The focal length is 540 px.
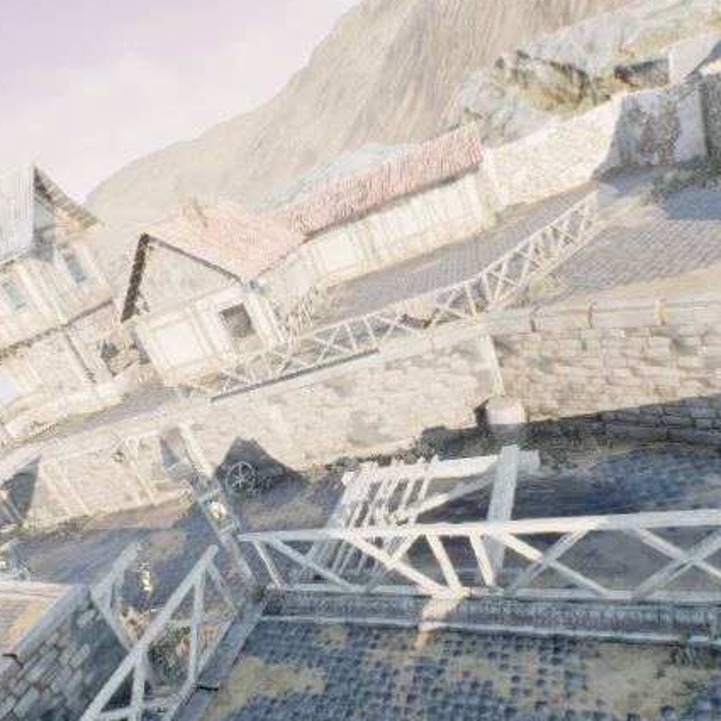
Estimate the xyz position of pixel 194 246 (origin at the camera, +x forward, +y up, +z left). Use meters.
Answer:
(19.02, 3.96, 5.95)

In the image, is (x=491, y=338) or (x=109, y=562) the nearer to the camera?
(x=491, y=338)

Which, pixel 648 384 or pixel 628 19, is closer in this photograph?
pixel 648 384

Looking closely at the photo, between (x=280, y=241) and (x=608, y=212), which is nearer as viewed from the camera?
(x=608, y=212)

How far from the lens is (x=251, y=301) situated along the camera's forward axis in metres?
20.0

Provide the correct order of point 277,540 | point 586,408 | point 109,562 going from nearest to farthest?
point 277,540 → point 586,408 → point 109,562

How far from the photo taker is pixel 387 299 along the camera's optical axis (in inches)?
858

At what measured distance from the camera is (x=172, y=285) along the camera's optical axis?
2019 cm

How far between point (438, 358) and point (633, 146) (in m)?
17.8

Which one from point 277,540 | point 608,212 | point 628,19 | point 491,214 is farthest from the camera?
point 628,19

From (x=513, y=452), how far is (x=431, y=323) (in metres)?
6.86

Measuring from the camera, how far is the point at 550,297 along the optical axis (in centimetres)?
1523

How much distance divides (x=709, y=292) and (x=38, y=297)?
21906 mm

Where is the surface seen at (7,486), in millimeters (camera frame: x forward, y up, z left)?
(20979, -5284, 14919)

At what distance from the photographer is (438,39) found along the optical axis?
69769 millimetres

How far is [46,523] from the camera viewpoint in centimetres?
2130

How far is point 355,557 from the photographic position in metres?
13.1

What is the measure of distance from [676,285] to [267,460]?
41.0ft

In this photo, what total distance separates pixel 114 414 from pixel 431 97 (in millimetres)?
57569

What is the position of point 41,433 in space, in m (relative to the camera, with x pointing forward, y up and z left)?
(22.76, -3.28, 14.40)

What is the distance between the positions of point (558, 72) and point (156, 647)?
109 feet

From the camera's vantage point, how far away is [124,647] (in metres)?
10.3

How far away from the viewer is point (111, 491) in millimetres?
20105
